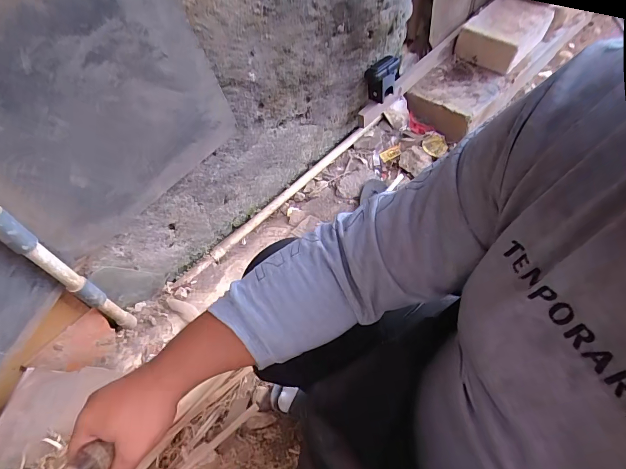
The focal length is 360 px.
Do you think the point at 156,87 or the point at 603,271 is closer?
the point at 603,271

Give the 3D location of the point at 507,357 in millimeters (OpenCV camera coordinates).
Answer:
(135, 86, 249)

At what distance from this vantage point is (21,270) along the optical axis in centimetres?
57.5

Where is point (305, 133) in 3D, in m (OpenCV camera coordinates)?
(-0.020, -0.283, 1.001)

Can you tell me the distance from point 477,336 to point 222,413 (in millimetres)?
615

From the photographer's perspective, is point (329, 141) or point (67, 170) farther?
point (329, 141)

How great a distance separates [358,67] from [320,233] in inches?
33.81

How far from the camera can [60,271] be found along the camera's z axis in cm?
61.7

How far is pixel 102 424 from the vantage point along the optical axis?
0.353 m

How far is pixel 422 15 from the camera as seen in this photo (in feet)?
3.802

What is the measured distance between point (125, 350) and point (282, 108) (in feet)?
2.232

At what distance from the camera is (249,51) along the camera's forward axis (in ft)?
2.459

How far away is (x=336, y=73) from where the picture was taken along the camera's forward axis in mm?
1022

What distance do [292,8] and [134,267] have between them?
2.184 ft

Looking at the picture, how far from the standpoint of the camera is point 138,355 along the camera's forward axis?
80.4cm

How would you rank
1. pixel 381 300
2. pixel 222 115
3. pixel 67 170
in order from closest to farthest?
pixel 381 300 < pixel 67 170 < pixel 222 115

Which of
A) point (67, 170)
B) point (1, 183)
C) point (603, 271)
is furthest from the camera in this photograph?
point (67, 170)

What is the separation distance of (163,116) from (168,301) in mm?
440

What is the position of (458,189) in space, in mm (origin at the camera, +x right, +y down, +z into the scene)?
(118, -37, 290)

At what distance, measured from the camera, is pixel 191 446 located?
696mm

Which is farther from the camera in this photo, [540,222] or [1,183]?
[1,183]

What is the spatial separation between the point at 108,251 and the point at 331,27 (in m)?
0.767

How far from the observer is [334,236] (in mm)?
353
